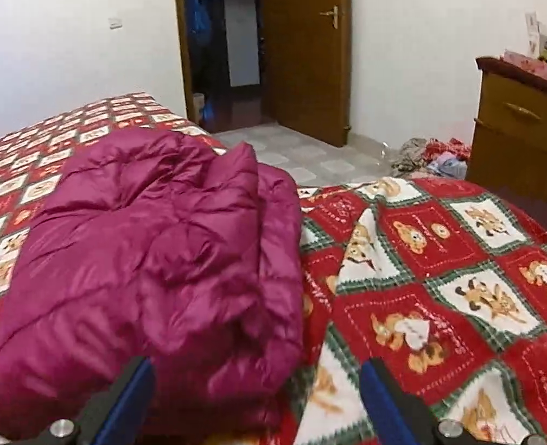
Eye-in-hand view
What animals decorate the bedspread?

Cartoon teddy bears

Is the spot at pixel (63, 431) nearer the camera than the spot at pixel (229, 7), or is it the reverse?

Between the spot at pixel (63, 431) and the spot at pixel (229, 7), the one that comes first in depth is the spot at pixel (63, 431).

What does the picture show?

A bedroom seen from over a bed, with a puffy magenta item lying on a patterned bedspread and an open door behind it.

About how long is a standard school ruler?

About 30 centimetres

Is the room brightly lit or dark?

Fairly brightly lit

